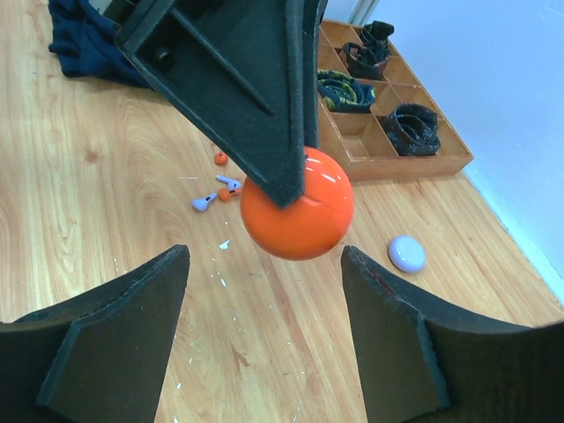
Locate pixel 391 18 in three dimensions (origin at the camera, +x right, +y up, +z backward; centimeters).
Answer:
(24.6, 41.9, -74.5)

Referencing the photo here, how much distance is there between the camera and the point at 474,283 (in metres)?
0.476

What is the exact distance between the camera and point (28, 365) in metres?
0.055

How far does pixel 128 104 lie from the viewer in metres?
0.429

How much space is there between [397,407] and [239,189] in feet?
1.109

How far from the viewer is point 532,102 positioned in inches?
21.28

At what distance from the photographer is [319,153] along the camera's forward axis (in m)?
0.143

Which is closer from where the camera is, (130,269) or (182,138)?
(130,269)

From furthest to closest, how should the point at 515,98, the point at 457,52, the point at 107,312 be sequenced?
the point at 457,52 > the point at 515,98 > the point at 107,312

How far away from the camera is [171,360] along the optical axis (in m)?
0.292

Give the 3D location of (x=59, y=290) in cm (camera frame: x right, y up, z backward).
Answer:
(-18.8, -6.9, -29.0)

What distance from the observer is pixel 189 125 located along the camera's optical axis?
446 millimetres

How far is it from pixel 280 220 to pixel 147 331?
0.063 metres

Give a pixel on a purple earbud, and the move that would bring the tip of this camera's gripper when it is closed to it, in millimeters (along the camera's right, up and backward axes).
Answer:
(203, 204), offset (-77, 24, -227)

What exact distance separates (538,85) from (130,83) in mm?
606

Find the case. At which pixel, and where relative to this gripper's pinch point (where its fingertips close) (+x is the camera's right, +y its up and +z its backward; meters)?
[299, 216], offset (0.014, 0.017, 0.011)

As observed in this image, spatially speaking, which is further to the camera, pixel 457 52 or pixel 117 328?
pixel 457 52

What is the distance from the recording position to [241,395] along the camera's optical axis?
0.296 meters

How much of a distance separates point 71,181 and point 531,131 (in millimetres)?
658
